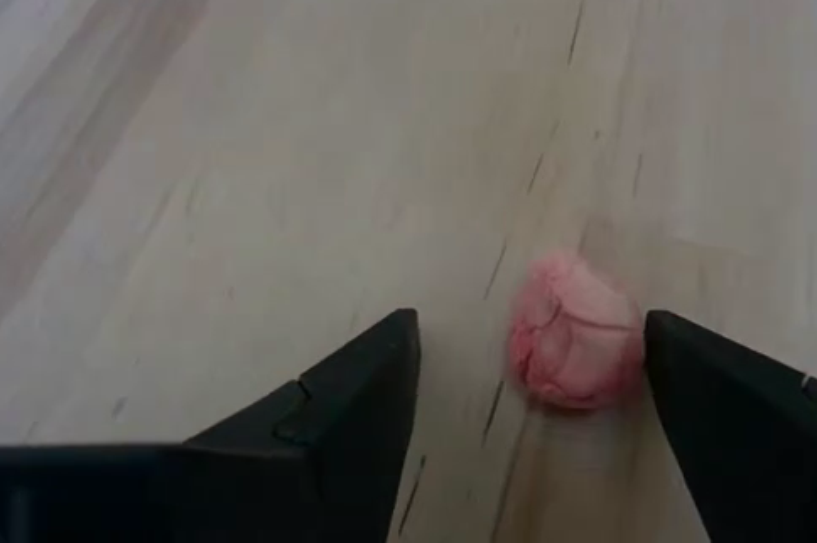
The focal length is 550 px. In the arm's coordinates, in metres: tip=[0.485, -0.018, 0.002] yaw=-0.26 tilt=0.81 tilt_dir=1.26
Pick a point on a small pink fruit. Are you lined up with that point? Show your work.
Small pink fruit: at (573, 338)
Where the gripper would land if it went straight down: (533, 339)
Error right in the image ≈ 0.006 m
Error up in the image ≈ -0.003 m
Image right, in the arm's axes = (cos(yaw), sin(yaw)) = (cos(-0.26), sin(-0.26)) = (0.966, -0.257)
Image up, in the arm's axes = (-sin(yaw), cos(yaw)) = (0.257, 0.966)
Move = error right · image right + error up · image up = 0.006 · (0.966, -0.257) + (-0.003) · (0.257, 0.966) = (0.005, -0.004) m
Target = tip + move = (0.485, -0.018) + (0.005, -0.004) = (0.490, -0.022) m
Length of the move = √(0.005² + (-0.004)²) = 0.006 m
Lined up (within 0.02 m)? 0.006 < 0.02, so yes
